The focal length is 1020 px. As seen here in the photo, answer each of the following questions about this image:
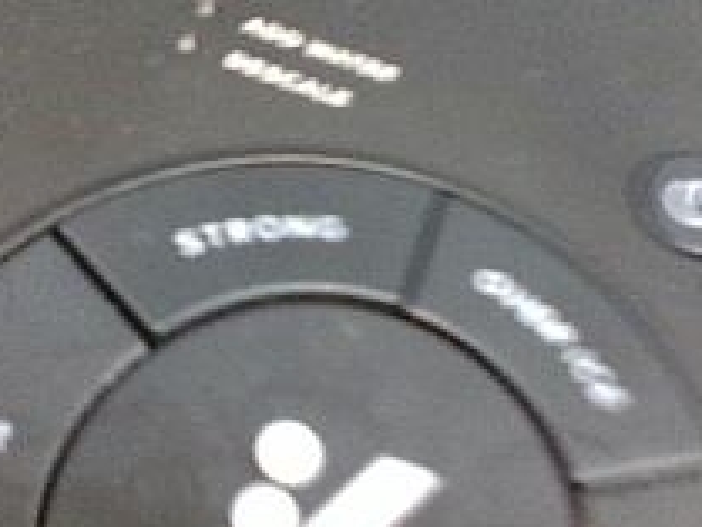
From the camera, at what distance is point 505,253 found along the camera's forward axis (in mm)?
88

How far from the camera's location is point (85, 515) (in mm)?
72

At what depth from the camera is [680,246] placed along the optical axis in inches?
3.68

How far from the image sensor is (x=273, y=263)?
83 millimetres

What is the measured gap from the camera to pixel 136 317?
79 millimetres

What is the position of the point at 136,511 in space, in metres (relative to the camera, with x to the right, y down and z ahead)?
(-0.015, 0.017, 0.072)

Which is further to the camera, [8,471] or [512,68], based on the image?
[512,68]

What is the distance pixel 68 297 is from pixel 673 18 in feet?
0.225

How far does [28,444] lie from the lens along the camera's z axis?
7.3 centimetres

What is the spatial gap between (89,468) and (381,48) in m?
0.048

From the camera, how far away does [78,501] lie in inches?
2.84

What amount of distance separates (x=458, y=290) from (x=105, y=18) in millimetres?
41

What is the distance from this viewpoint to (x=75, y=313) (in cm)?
7.8

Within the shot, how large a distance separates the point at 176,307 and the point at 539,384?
0.030 m

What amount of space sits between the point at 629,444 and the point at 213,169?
0.135 ft

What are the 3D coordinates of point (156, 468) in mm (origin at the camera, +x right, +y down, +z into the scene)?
(-14, 15, 74)

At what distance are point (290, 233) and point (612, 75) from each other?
0.039m

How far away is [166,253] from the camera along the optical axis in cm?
8.2

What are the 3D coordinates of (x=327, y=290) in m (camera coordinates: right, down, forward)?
(-0.002, 0.002, 0.083)

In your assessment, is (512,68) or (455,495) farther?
(512,68)
